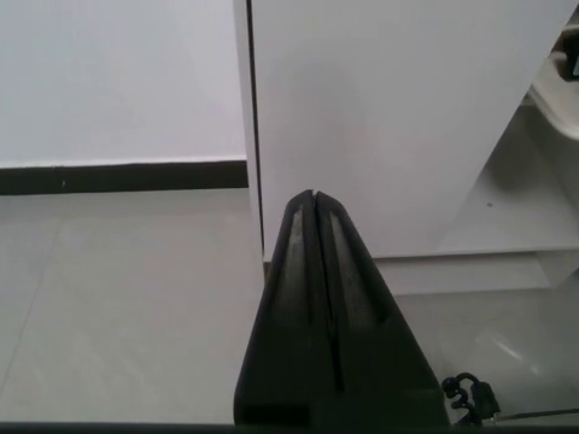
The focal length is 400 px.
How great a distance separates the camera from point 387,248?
58.3cm

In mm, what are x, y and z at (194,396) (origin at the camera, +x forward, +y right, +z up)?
(605, -150, -281)

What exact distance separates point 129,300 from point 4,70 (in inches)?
17.19

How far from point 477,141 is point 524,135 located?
397 mm

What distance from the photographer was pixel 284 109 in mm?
380

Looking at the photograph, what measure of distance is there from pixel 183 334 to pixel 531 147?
0.711 m

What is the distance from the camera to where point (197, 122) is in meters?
0.731

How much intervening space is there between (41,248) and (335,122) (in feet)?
2.140

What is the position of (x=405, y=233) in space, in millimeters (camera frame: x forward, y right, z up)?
(555, 163, -23)

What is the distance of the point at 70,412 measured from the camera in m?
0.575

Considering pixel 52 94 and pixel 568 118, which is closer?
pixel 568 118

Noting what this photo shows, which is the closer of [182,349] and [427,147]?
[427,147]

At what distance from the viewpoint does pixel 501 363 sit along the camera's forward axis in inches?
26.19

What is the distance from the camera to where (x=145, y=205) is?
0.809 metres

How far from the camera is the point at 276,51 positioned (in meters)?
0.334

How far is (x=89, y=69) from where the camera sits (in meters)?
0.639

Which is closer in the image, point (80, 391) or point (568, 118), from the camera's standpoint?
point (568, 118)

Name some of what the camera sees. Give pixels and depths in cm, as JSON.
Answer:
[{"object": "floor", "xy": [77, 314], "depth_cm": 67.5}]
